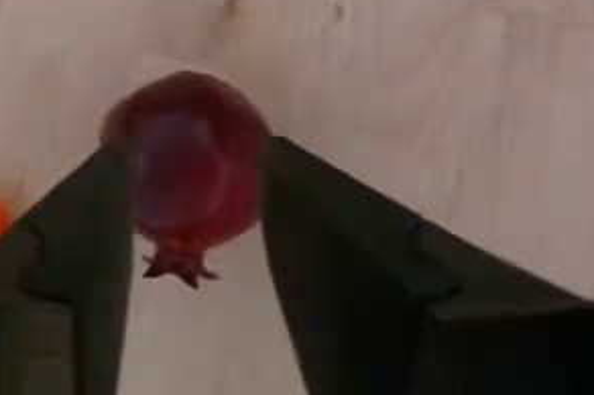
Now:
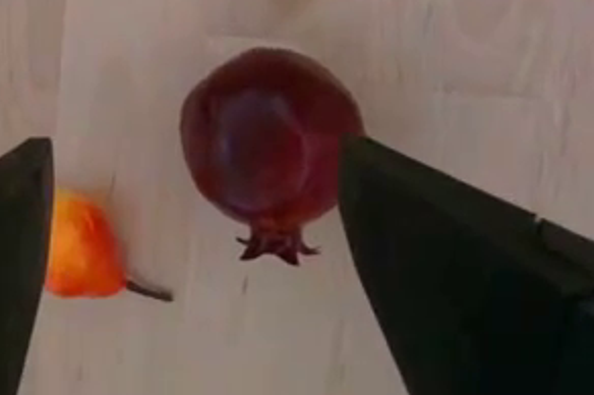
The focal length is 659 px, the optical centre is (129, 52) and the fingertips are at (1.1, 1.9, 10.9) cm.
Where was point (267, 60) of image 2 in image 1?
[195, 84]
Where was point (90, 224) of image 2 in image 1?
out of view
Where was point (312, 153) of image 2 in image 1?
[227, 180]
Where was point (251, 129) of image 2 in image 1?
[171, 149]
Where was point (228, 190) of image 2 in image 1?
[140, 206]
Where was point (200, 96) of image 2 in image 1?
[124, 110]
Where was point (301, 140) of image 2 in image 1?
[218, 167]
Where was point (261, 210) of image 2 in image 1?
[169, 230]
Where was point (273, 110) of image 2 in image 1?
[196, 134]
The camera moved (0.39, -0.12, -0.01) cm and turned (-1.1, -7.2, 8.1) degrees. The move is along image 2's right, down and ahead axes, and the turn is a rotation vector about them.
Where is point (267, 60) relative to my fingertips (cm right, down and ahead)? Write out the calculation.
Same point in image 1: (195, 84)
Lens distortion: small
Without the rotation = (195, 84) rotated by (1.1, 7.2, -8.1) degrees = (283, 56)
Disparity in x = 283 - 267 = 16 px
Pixels from centre = 283 - 129 = 154 px
Depth = (focal length * move right - pixels from centre * move ahead) / disparity = (659 * 0.39 - 154 * (-0.01)) / 16 = (257.01 - (-1.54)) / 16 = 258.55 / 16 = 16.2 cm
Right of the camera = (x - centre x) * depth / focal length = (267 - 129) * 16.2 / 659 = 3.4 cm
Down from the camera = (y - centre y) * depth / focal length = (60 - 52) * 16.2 / 659 = 0.2 cm
From the fingertips = (right, down, depth) - fingertips = (3.4, 0.2, 16.2) - (1.1, 1.9, 10.9) = (2.3, -1.7, 5.3) cm
Between the fingers? no
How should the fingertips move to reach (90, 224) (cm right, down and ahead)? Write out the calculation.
Same point in image 1: out of view, so can't triangulate
Estimated depth ≈ 19.5 cm
Right of the camera = (x - centre x) * depth / focal length = (90 - 129) * 19.5 / 659 = -1.2 cm
Down from the camera = (y - centre y) * depth / focal length = (224 - 52) * 19.5 / 659 = 5.1 cm
From the fingertips = (right, down, depth) - fingertips = (-1.2, 5.1, 19.5) - (1.1, 1.9, 10.9) = (-2.3, 3.2, 8.6) cm
Between the fingers? no
